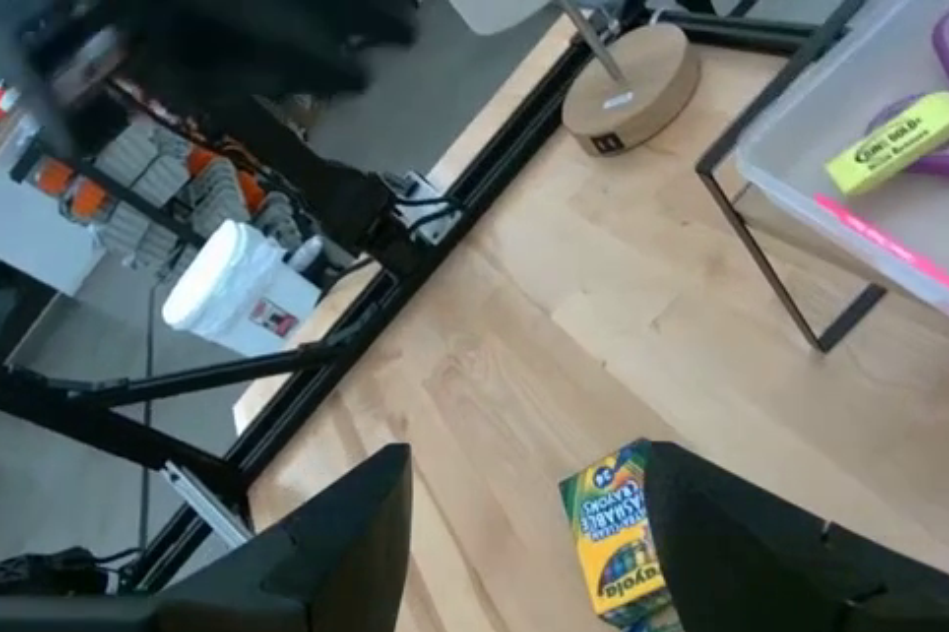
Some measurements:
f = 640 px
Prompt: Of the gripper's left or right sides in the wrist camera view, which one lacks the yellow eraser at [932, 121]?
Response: Left.

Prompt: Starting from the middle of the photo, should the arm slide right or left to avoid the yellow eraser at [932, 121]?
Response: Left.

